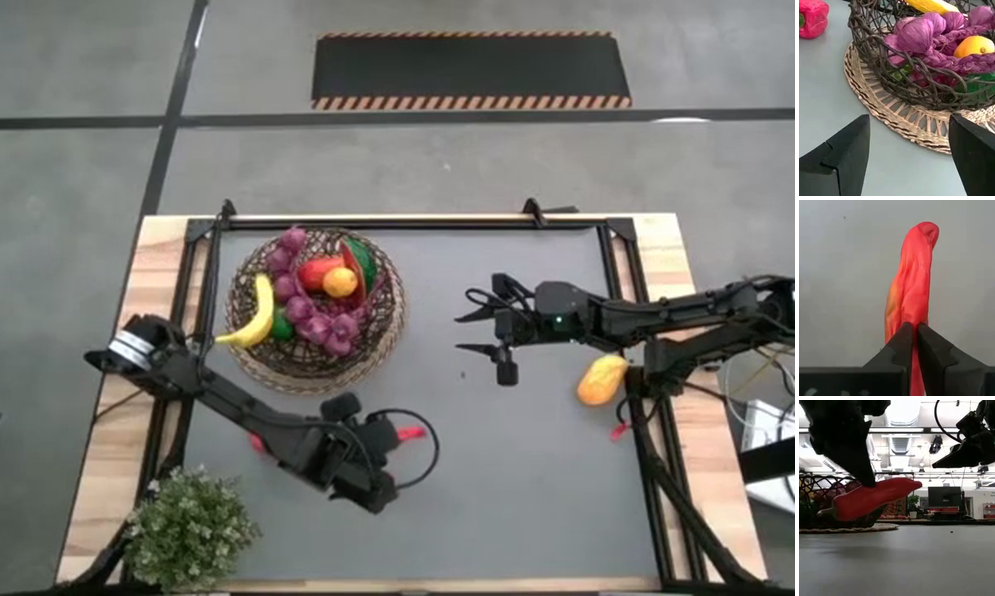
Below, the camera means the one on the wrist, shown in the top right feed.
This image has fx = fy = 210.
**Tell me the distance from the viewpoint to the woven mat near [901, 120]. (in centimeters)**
Around 30.6 cm.

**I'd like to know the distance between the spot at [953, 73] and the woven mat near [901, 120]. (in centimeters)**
Around 11.3 cm.

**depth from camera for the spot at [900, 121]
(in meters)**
Around 0.304 m.

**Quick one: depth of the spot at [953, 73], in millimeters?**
Around 223 mm.

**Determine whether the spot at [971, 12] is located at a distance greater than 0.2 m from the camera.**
Yes.

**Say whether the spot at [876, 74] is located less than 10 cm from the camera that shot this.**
No.

